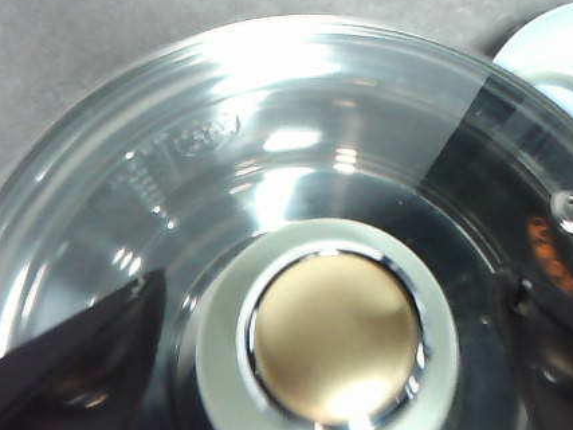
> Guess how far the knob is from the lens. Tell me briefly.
Close to 139 millimeters.
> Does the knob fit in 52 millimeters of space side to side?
Yes.
